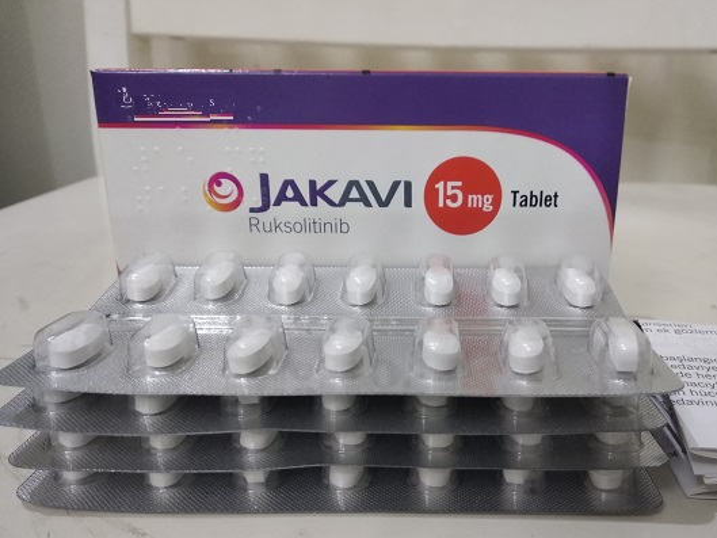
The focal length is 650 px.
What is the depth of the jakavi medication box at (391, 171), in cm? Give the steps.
Edge pixels: (100, 168), (620, 174)
True span ≈ 14.4 cm
Span in the image = √((620 − 100)² + (174 − 168)²) = 520 px
Depth = focal length × true span / span in the image = 650 × 14.4 / 520 = 18.0 cm
